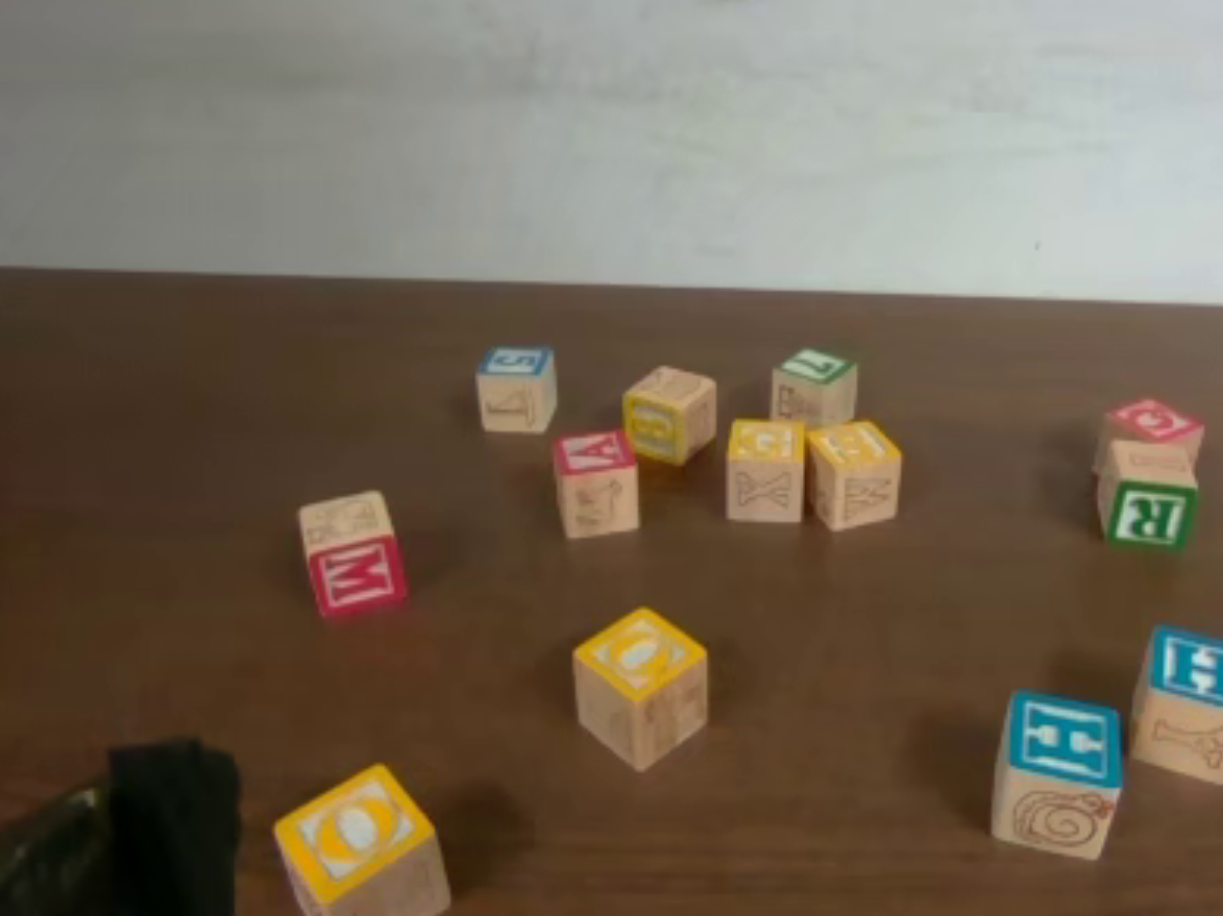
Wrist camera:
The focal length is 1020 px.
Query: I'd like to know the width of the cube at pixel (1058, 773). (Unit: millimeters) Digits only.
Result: 32
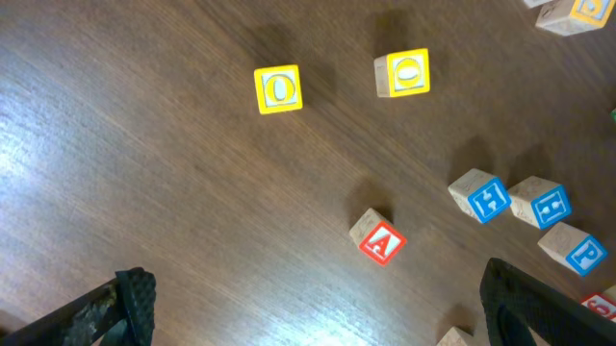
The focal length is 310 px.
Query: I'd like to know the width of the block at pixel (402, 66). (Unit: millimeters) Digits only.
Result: 38
